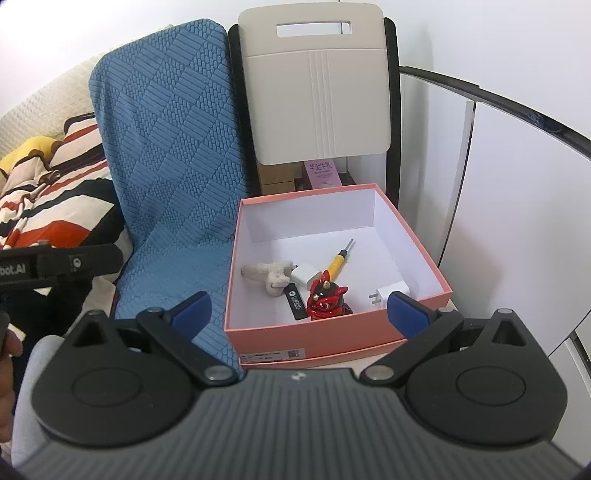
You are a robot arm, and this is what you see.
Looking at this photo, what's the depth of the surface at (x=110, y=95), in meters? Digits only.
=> 0.47
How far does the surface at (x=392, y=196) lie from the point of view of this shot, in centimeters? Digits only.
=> 64
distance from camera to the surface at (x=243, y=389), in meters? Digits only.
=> 0.05
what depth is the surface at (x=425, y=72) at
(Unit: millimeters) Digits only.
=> 547
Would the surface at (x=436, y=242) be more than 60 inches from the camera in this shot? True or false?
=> false
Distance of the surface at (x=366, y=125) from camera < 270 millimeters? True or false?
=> false
